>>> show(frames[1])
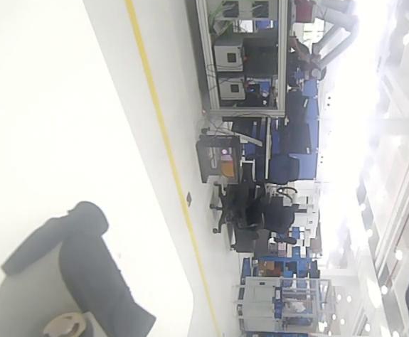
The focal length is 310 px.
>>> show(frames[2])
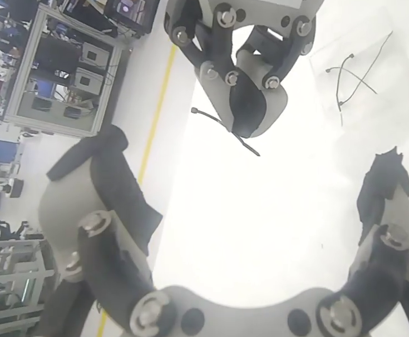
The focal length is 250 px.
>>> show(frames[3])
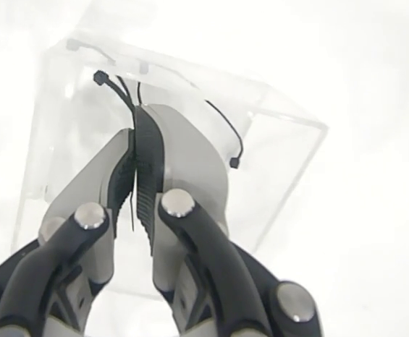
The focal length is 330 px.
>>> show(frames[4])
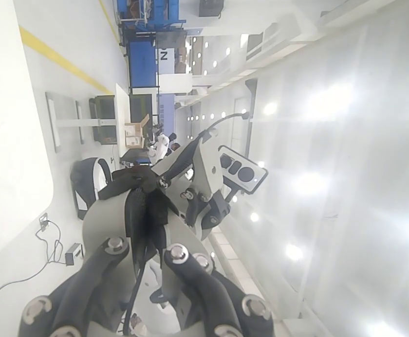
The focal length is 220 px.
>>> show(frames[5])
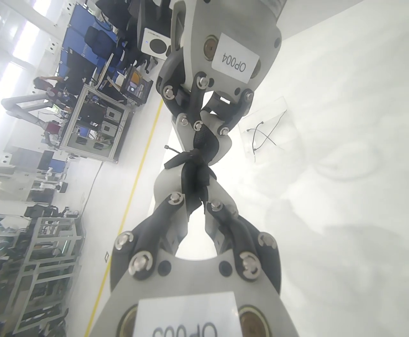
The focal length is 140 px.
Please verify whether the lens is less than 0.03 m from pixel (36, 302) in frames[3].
no

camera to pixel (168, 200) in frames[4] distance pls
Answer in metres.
0.12 m

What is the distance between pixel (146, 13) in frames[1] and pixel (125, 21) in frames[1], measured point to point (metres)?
0.32 m

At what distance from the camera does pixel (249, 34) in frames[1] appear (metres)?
3.61 m

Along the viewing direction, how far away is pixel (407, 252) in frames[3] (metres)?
0.22 m

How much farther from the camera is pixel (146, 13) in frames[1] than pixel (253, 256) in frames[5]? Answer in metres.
2.36 m

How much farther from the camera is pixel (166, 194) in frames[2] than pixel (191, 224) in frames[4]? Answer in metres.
1.79 m

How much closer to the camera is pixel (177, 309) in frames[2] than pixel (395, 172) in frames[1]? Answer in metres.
5.89 m

